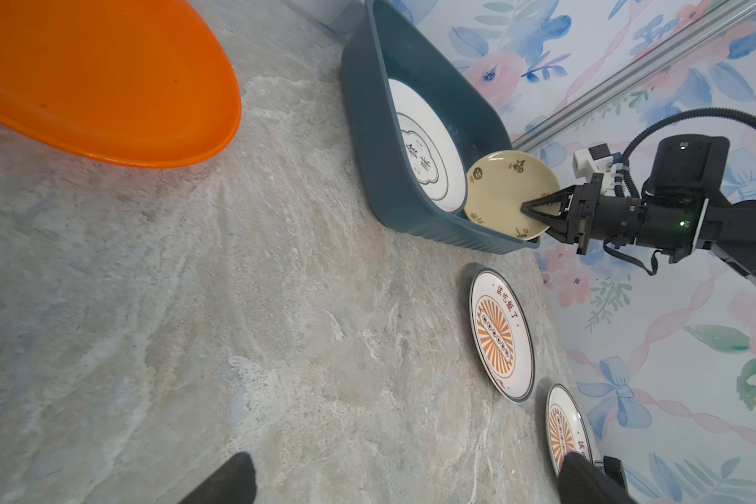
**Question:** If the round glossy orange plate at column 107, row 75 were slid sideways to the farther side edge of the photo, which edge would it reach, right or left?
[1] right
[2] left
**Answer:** [1]

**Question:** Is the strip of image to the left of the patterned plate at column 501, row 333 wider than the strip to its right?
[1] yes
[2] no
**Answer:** [1]

